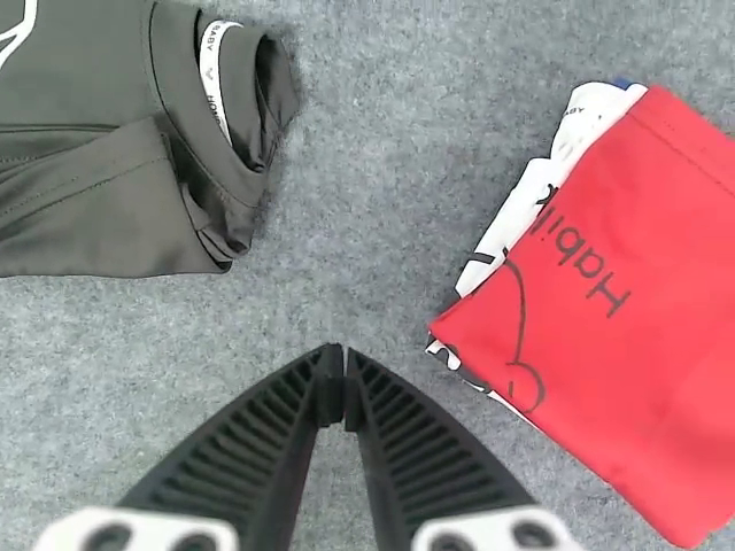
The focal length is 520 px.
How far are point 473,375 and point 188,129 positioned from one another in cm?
18.5

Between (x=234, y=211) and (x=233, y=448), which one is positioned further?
(x=234, y=211)

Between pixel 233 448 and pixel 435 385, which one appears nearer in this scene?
pixel 233 448

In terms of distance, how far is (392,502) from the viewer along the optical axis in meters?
0.083

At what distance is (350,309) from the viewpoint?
27.8 centimetres

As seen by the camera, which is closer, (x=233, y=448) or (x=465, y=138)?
(x=233, y=448)

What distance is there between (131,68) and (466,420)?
0.252 m

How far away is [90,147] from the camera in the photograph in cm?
25.4

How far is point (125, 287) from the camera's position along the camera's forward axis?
264 mm

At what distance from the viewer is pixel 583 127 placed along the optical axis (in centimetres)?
26.1

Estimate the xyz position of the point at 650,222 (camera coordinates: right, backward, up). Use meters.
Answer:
(0.137, -0.250, 0.023)

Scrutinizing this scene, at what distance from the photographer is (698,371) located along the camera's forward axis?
23.8 cm

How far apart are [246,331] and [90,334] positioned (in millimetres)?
77

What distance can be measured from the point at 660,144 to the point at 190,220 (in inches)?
9.10

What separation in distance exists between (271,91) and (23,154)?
0.123 m

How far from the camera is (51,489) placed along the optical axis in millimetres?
267

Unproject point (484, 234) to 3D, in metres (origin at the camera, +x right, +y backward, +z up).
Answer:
(0.066, -0.285, 0.020)

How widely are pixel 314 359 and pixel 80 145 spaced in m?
0.195

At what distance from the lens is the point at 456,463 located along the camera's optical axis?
0.299ft

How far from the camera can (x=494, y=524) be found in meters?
0.074

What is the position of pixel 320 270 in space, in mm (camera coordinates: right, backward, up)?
(-23, -275, 0)
